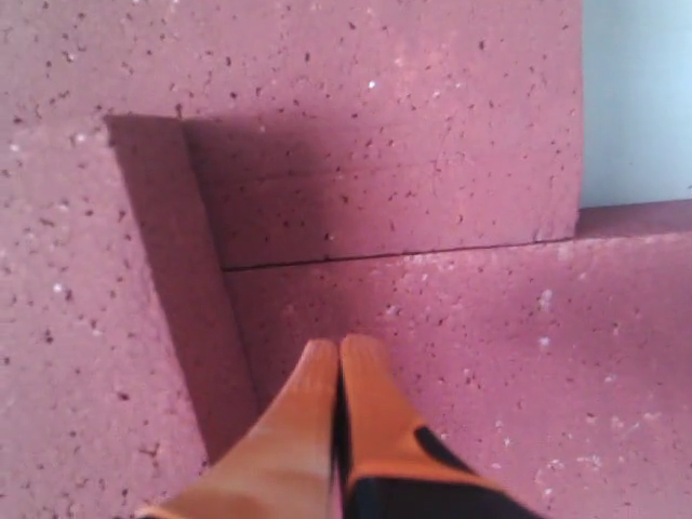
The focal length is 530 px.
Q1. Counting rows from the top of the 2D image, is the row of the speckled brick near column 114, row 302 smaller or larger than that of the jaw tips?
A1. Smaller.

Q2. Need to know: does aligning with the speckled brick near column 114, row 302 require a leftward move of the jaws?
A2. Yes.

